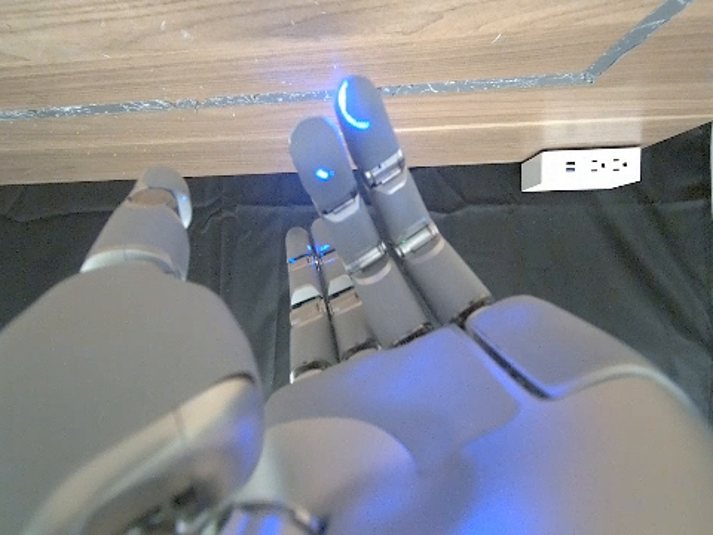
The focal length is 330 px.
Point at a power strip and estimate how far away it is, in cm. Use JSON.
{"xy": [585, 168], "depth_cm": 47.3}
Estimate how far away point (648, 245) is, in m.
0.505
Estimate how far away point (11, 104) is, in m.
0.308
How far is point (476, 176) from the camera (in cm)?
55.0
